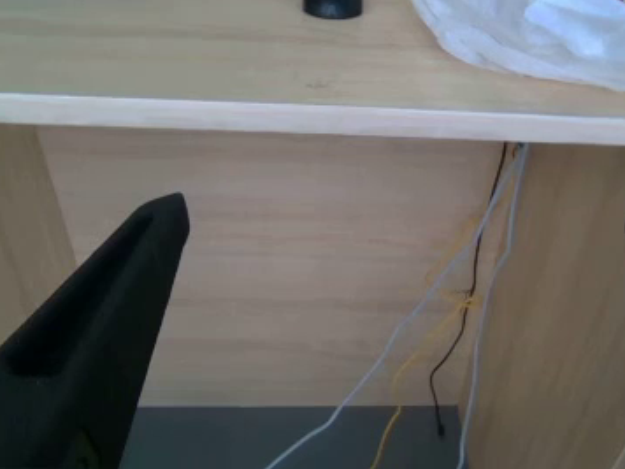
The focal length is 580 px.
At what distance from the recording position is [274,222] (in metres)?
0.97

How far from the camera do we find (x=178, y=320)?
1140 millimetres

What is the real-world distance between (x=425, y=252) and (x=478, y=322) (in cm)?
19.8

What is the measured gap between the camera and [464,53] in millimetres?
402

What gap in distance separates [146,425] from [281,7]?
3.380 feet

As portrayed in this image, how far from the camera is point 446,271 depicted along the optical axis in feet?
3.29

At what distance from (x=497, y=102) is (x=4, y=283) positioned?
2.405ft

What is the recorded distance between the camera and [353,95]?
1.193 ft

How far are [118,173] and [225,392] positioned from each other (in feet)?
1.91

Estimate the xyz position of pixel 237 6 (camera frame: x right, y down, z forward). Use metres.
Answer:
(-0.062, -0.194, 0.493)

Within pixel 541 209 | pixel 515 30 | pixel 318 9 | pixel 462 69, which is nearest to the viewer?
pixel 515 30

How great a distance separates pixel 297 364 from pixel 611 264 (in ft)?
2.42

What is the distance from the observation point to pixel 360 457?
116.6 centimetres

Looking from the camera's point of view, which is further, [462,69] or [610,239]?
[610,239]

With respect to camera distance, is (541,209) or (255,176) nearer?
(541,209)

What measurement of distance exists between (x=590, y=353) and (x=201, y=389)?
87.3 cm

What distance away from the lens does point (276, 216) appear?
961 mm

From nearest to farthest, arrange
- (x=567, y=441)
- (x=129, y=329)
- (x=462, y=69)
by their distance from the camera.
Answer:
(x=129, y=329) < (x=462, y=69) < (x=567, y=441)

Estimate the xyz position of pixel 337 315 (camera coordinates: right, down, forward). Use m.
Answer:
(0.053, 0.156, 1.105)

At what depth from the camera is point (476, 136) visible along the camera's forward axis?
0.36 m

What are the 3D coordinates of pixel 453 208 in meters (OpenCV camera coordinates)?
(0.235, -0.043, 0.925)

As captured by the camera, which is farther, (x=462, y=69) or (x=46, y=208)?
(x=46, y=208)

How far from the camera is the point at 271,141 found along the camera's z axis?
2.855 feet
